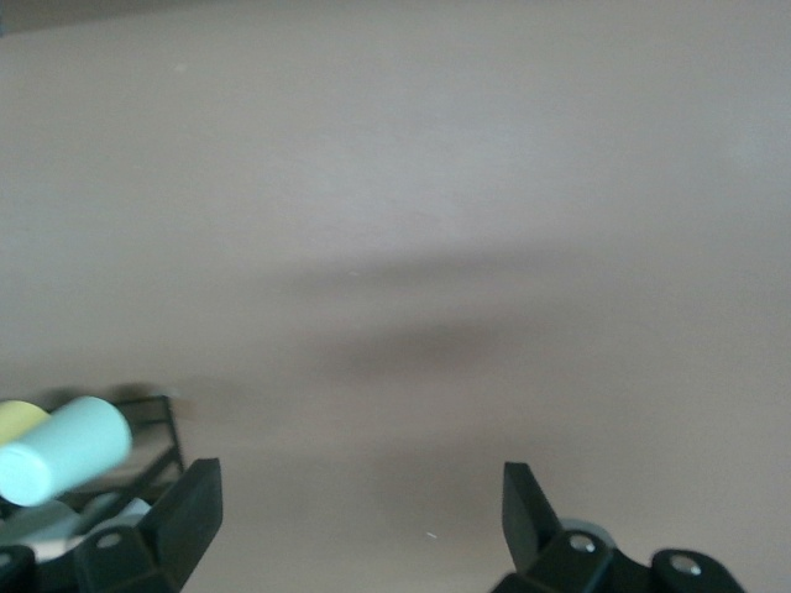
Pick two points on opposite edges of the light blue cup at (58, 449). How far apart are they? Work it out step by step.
Real span ≈ 6.5 cm
Opposite edges: (43, 422), (78, 485)
Span in pixels = √((78 − 43)² + (485 − 422)²) = 72 px
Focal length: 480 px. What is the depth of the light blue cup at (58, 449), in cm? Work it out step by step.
Depth = focal length × real span / span in pixels = 480 × 6.5 / 72 = 43.3 cm
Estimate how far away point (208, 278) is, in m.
0.52
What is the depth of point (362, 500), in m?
0.56
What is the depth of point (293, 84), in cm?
48.7
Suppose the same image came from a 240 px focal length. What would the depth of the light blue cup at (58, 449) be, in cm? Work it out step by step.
Depth = focal length × real span / span in pixels = 240 × 6.5 / 72 = 21.7 cm
